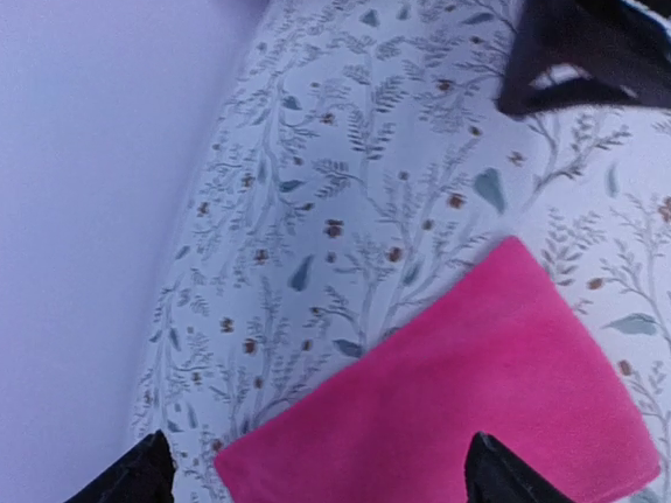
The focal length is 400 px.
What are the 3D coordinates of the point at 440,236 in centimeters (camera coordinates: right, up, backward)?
(6.9, 1.0, -25.5)

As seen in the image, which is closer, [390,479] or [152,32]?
[390,479]

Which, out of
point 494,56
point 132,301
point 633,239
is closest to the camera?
point 633,239

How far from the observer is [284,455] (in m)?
0.273

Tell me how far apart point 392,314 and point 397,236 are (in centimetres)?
5.4

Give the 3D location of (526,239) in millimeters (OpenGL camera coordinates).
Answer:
(114, 7, -220)

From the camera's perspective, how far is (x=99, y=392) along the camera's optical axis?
41.9 centimetres

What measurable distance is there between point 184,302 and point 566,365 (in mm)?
369

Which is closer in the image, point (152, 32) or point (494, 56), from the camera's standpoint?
point (494, 56)

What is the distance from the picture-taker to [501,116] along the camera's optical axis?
0.806 ft

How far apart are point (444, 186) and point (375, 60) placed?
0.148 metres

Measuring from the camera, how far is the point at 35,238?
1.111 ft

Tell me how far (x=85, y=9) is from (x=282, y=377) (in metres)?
0.435

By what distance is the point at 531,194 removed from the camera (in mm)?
223

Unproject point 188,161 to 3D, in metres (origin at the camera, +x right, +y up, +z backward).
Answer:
(-0.184, 0.114, -0.469)

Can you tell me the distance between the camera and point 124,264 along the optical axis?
42.7 cm

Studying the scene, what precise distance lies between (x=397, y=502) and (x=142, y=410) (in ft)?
1.145

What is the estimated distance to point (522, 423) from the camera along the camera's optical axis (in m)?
0.187

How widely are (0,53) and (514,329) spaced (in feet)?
1.649

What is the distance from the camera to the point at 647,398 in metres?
0.155

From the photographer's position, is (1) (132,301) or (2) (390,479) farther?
(1) (132,301)

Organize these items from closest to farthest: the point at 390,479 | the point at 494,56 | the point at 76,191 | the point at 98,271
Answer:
the point at 390,479
the point at 494,56
the point at 76,191
the point at 98,271

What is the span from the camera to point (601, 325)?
0.182 m
